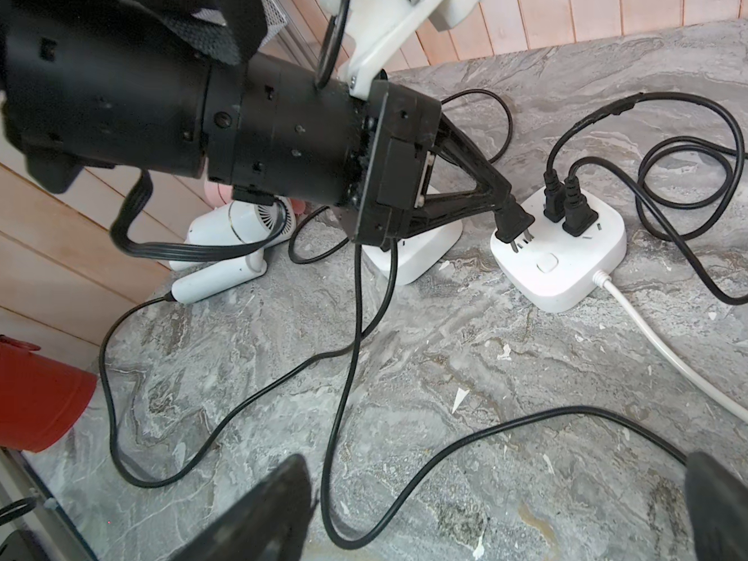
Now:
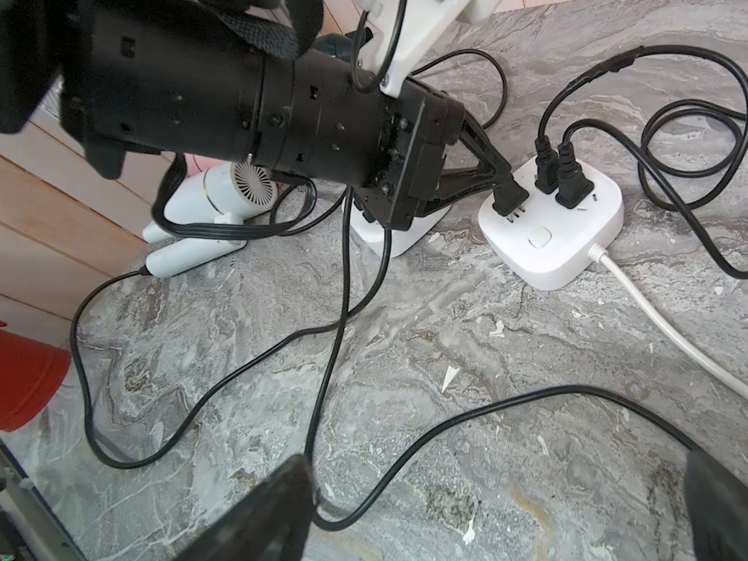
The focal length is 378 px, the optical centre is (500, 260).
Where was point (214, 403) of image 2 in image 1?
[234, 424]
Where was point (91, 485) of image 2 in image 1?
[115, 505]
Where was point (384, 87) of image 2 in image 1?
moved
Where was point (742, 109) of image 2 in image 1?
[732, 145]
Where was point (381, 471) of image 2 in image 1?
[394, 489]
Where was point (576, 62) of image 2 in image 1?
[577, 100]
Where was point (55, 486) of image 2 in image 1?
[80, 505]
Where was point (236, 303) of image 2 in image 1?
[256, 327]
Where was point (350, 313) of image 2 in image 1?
[362, 336]
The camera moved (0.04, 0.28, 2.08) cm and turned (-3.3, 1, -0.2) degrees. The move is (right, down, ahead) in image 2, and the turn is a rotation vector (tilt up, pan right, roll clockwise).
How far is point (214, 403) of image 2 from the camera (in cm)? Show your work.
In image 1: (234, 424)
Lens distortion: small, but non-square pixels can throw off triangulation
Estimated depth: about 35.3 cm
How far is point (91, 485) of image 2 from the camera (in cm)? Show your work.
In image 1: (115, 505)
Lens distortion: small, but non-square pixels can throw off triangulation
Estimated depth: about 35.0 cm
